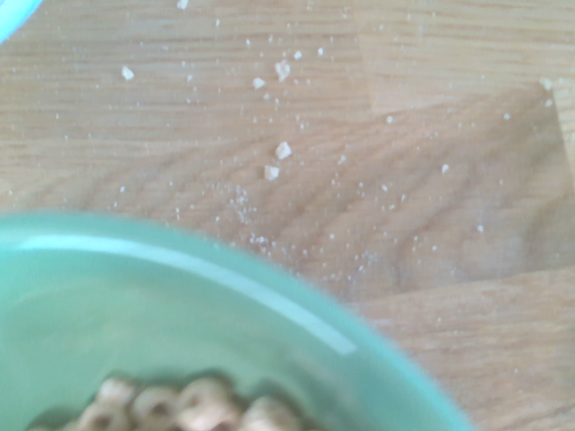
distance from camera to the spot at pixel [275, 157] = 16.4 cm
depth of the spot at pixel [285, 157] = 16.4 cm
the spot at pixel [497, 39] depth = 16.2 cm
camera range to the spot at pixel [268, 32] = 16.7 cm
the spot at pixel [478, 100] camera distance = 16.1 cm
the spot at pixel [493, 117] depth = 16.1 cm
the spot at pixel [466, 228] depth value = 15.9 cm
